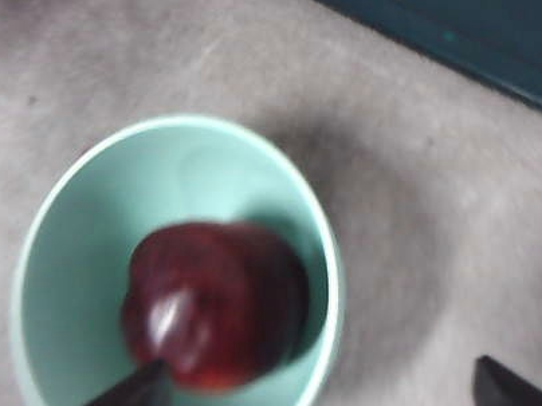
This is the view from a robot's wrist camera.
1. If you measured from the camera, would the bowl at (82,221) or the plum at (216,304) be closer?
the plum
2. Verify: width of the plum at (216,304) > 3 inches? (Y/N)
N
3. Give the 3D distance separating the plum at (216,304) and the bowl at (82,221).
around 2.9 inches
